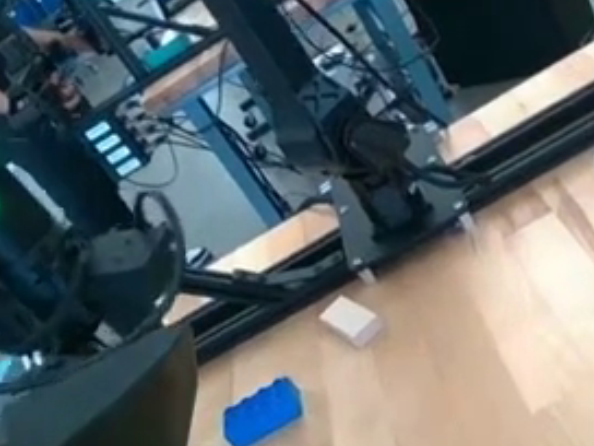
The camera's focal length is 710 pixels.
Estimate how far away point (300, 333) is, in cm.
65.7
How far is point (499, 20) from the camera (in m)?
2.432
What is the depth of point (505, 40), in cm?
246.9
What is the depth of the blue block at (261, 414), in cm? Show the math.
Physical span: about 6.9 cm
Edge pixels: (226, 435), (300, 392)
Span in pixels = sqrt((300 - 226)^2 + (435 - 392)^2) = 86 px
Depth = focal length * physical span / span in pixels = 710 * 6.9 / 86 = 57.0 cm
